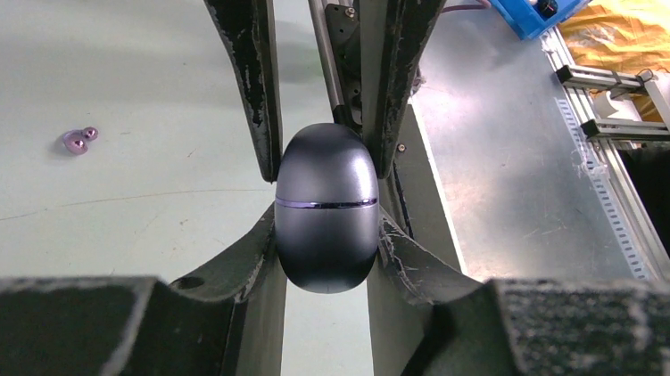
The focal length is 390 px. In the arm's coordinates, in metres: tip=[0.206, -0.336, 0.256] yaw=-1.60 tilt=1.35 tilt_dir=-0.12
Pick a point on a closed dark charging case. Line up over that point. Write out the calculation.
Closed dark charging case: pixel (325, 189)
Going straight down, the gripper lands at: (331, 211)
Offset right in the picture ≈ -0.020 m
Offset up in the picture ≈ -0.012 m, ignoring height (the point only appears above the landing spot because of the viewpoint)
Picture right, in the arm's axes = (cos(yaw), sin(yaw)) = (cos(-1.60), sin(-1.60)) = (-0.029, -1.000)
Picture up, in the arm's axes = (-sin(yaw), cos(yaw)) = (1.000, -0.029)
Move = offset right × picture right + offset up × picture up = -0.020 × (-0.029, -1.000) + (-0.012) × (1.000, -0.029) = (-0.011, 0.020) m
New position = tip + move = (0.206, -0.336) + (-0.011, 0.020) = (0.195, -0.316) m
Length of the move = √((-0.011)² + 0.020²) = 0.023 m
Already lined up (within 0.02 m)? 0.023 ≥ 0.02, so no
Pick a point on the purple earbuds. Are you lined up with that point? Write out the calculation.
Purple earbuds: pixel (78, 140)
Going straight down, the gripper lands at: (331, 211)
Offset right in the picture ≈ -0.155 m
Offset up in the picture ≈ 0.125 m
Picture right, in the arm's axes = (cos(yaw), sin(yaw)) = (cos(-1.60), sin(-1.60)) = (-0.029, -1.000)
Picture up, in the arm's axes = (-sin(yaw), cos(yaw)) = (1.000, -0.029)
Move = offset right × picture right + offset up × picture up = -0.155 × (-0.029, -1.000) + 0.125 × (1.000, -0.029) = (0.129, 0.151) m
New position = tip + move = (0.206, -0.336) + (0.129, 0.151) = (0.335, -0.185) m
Length of the move = √(0.129² + 0.151²) = 0.199 m
Lined up (within 0.02 m)? 0.199 ≥ 0.02, so no
